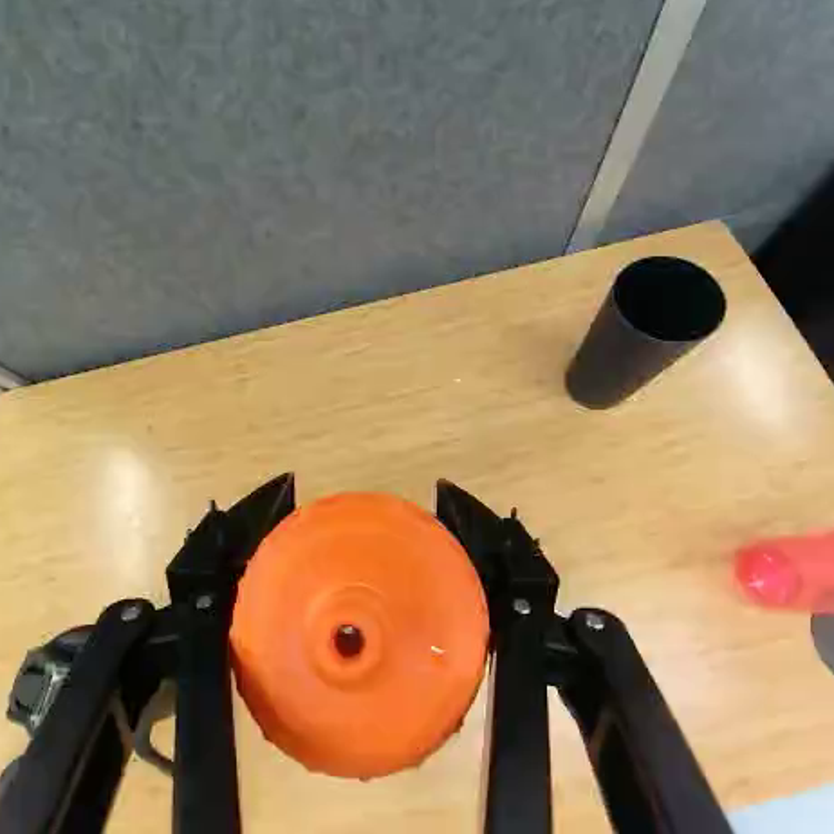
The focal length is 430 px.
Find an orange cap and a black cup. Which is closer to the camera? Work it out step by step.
Orange cap: pixel (322, 585), depth: about 11.3 cm
Black cup: pixel (663, 305), depth: about 41.7 cm
Depths: 11.3 < 41.7
Closer to the camera: orange cap
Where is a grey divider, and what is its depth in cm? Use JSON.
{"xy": [85, 166], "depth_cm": 39.5}
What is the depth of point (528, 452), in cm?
50.5
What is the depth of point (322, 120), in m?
0.399
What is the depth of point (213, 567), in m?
0.127
